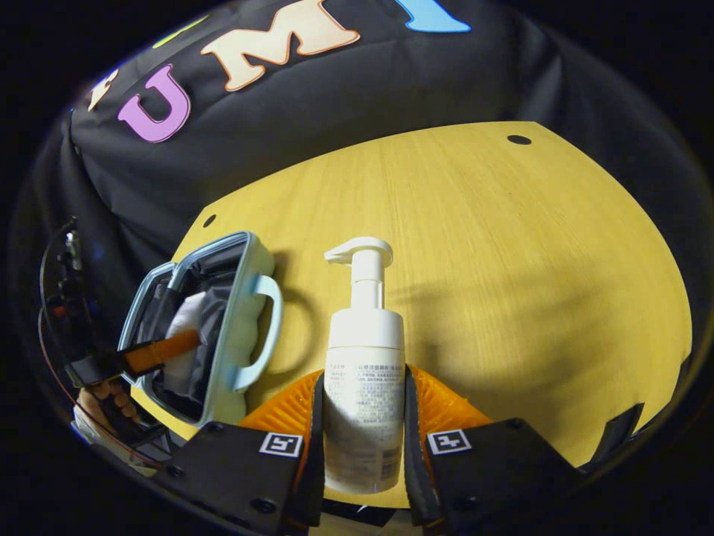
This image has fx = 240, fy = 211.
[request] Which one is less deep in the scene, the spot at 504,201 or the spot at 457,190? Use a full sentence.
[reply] Looking at the spot at 504,201 and the spot at 457,190, the camera sits closer to the spot at 504,201.
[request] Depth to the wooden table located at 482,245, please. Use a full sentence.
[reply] The distance between the lens and the wooden table located at 482,245 is 27 centimetres.
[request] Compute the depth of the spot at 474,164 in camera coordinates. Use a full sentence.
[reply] The spot at 474,164 appears at a camera distance of 36 centimetres.
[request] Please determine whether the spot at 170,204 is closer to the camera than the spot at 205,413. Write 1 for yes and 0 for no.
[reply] 0
